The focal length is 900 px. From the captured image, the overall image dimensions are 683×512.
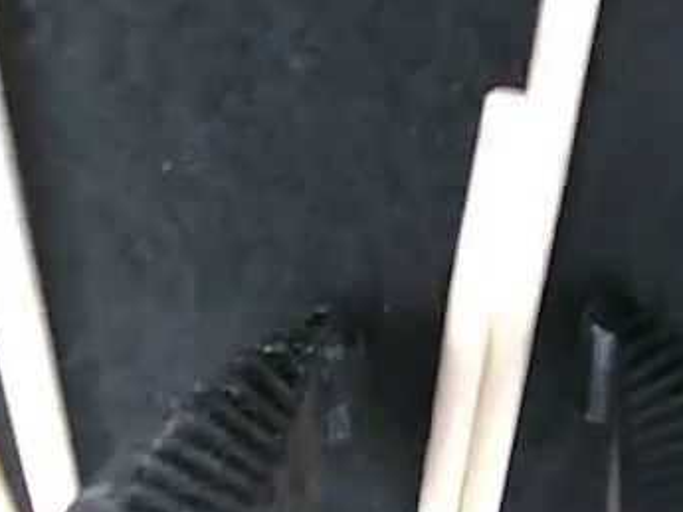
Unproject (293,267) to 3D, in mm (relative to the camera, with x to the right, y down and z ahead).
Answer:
(-7, 2, 126)

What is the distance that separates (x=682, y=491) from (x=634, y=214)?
4.0 centimetres

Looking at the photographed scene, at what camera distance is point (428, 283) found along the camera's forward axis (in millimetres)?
126

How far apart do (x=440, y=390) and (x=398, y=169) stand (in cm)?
3.6

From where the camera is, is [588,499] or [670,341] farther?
[588,499]

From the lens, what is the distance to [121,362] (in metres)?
0.13

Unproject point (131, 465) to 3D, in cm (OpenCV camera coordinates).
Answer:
(-2.2, 2.2, 10.1)

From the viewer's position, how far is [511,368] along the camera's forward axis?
130mm

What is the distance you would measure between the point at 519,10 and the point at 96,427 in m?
0.09

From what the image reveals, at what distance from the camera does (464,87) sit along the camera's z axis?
0.371ft

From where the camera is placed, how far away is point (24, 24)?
113 mm

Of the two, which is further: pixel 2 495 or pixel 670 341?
pixel 2 495

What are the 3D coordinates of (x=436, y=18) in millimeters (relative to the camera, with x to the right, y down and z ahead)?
(12, -29, 109)

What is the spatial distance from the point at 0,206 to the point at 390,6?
0.06 metres

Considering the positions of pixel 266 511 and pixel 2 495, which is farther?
pixel 2 495

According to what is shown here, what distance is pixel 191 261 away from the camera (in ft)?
0.41

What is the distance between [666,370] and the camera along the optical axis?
10.7 centimetres

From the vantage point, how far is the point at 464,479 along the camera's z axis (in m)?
0.14

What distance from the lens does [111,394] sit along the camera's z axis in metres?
0.14

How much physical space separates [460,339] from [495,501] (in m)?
0.03
